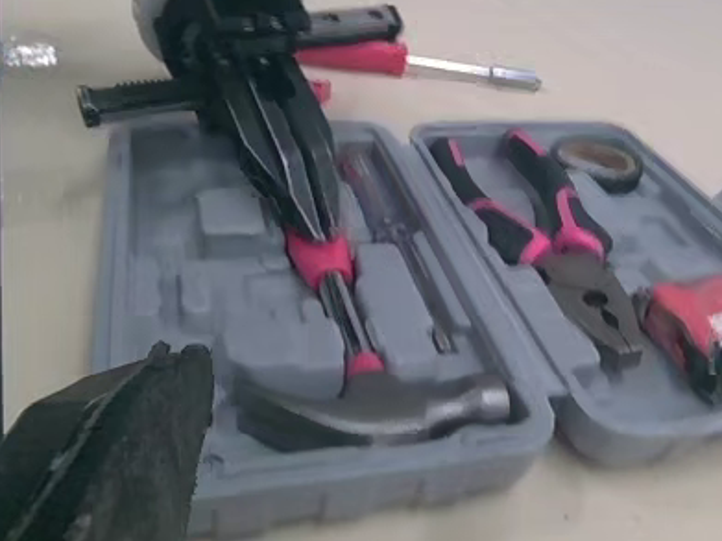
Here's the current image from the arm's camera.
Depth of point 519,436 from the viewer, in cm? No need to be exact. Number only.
19
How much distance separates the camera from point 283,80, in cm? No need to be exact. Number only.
27
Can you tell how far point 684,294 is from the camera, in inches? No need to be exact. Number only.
10
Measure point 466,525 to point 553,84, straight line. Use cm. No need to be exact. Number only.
35
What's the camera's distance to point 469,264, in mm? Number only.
249
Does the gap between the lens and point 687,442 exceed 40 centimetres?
No.
